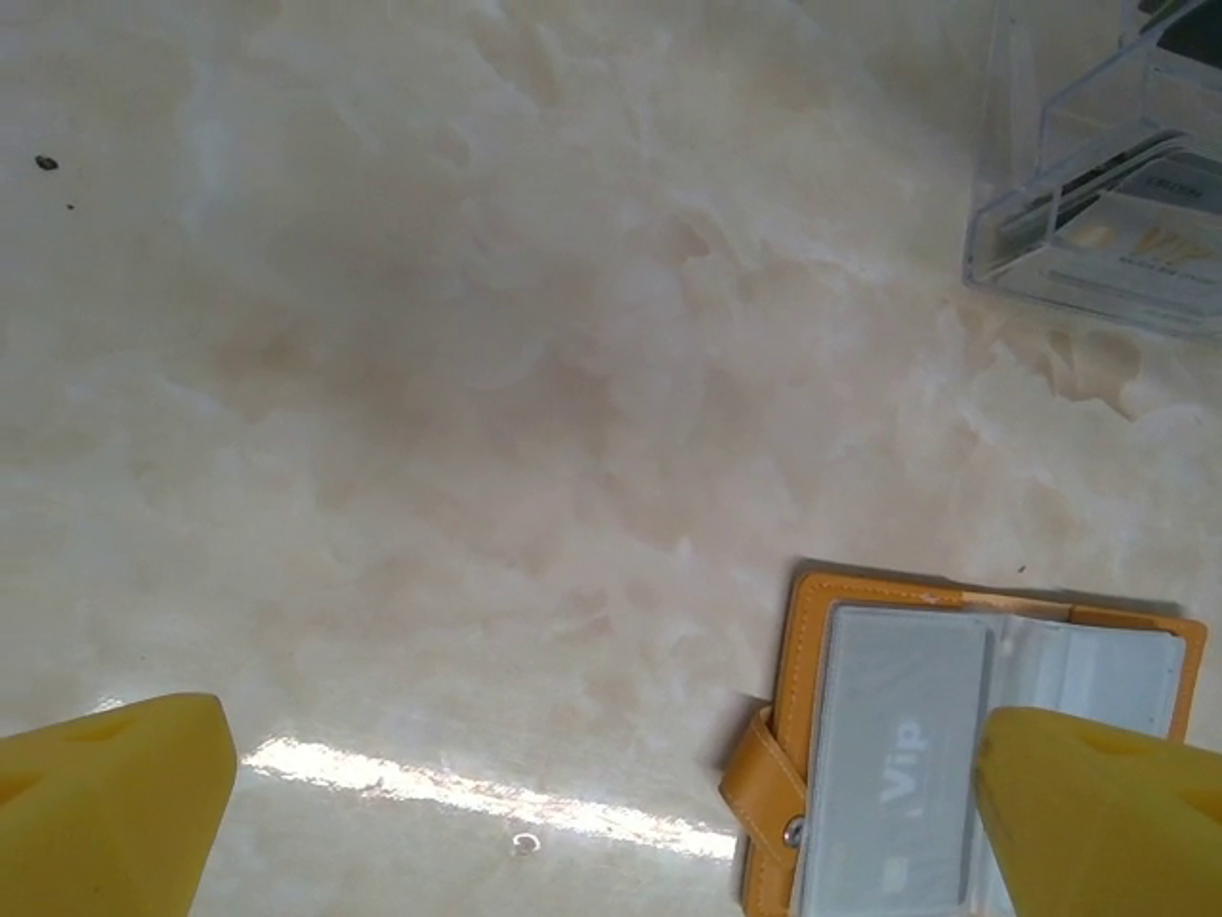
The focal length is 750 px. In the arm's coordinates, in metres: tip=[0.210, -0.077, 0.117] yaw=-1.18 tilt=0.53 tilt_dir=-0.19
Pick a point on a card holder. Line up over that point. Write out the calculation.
Card holder: pixel (766, 778)
Where the gripper would land: (479, 588)
Gap right in the picture ≈ 0.077 m
Gap up in the picture ≈ -0.055 m
Picture right, in the arm's axes = (cos(yaw), sin(yaw)) = (cos(-1.18), sin(-1.18)) = (0.381, -0.925)
Picture up, in the arm's axes = (-sin(yaw), cos(yaw)) = (0.925, 0.381)
Move = gap right · picture right + gap up · picture up = 0.077 · (0.381, -0.925) + (-0.055) · (0.925, 0.381) = (-0.022, -0.092) m
Target = tip + move = (0.210, -0.077) + (-0.022, -0.092) = (0.188, -0.169) m
Distance to move = √((-0.022)² + (-0.092)²) = 0.095 m
Lined up before the move (within 0.02 m)? 0.095 ≥ 0.02, so no
